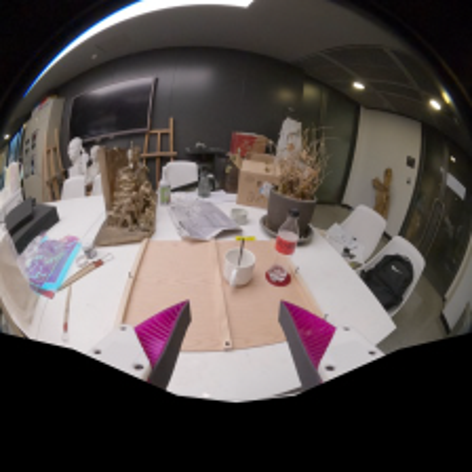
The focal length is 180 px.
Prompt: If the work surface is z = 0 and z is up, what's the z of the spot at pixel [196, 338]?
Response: 0.0 cm

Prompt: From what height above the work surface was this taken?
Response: 42.0 cm

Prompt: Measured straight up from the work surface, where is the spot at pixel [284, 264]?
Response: 8.1 cm

